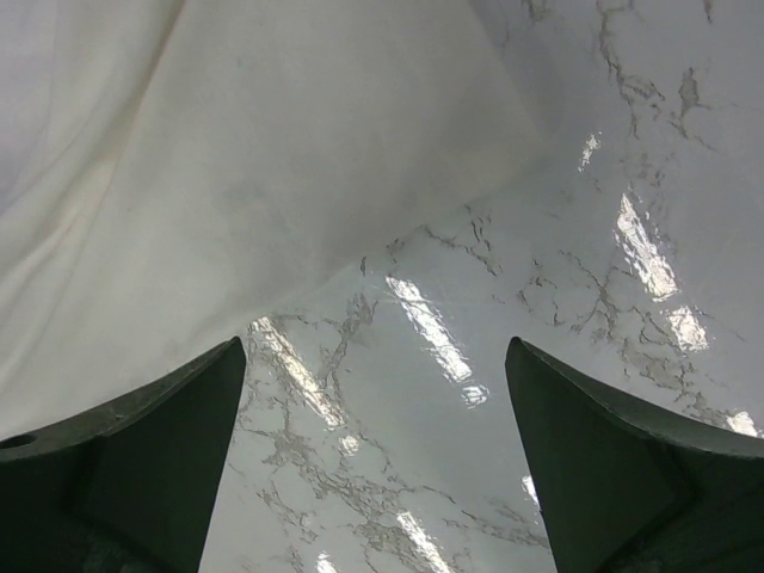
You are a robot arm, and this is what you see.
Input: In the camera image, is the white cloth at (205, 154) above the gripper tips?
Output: Yes.
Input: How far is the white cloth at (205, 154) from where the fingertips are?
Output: The white cloth at (205, 154) lies roughly 4.6in from the fingertips.
